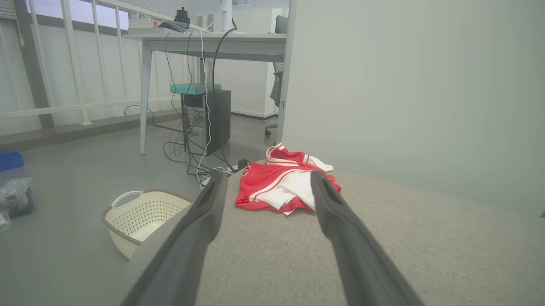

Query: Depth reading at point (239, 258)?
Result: It's 11.1 inches away.
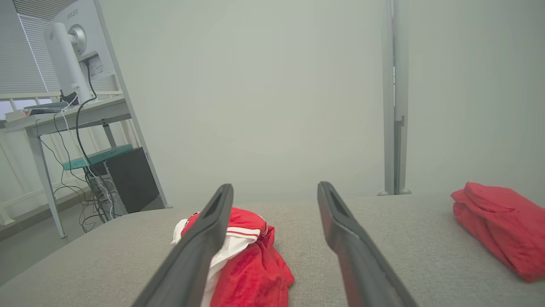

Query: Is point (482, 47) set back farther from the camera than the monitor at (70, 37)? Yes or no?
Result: no
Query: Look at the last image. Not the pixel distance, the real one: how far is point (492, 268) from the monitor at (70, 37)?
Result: Estimated: 63.8 inches.
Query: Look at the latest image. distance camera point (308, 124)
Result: Depth: 29.2 inches.
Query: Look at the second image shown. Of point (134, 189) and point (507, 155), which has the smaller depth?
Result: I'd say point (507, 155).
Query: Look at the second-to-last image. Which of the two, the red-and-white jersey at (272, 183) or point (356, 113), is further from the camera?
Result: Point (356, 113), by depth.
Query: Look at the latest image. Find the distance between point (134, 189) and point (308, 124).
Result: It's about 61.5 inches.
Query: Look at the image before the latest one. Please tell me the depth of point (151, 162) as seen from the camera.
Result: Roughly 58.2 inches.
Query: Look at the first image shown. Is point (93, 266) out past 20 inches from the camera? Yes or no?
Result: yes
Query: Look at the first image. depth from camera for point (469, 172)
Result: Estimated at 27.7 inches.
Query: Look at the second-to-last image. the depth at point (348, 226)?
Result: 2.8 inches or so.
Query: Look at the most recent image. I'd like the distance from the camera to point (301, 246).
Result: About 13.6 inches.
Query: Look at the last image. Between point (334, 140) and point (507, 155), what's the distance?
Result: It comes to 21.4 inches.
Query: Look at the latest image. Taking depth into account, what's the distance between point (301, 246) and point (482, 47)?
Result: Around 29.7 inches, point to point.
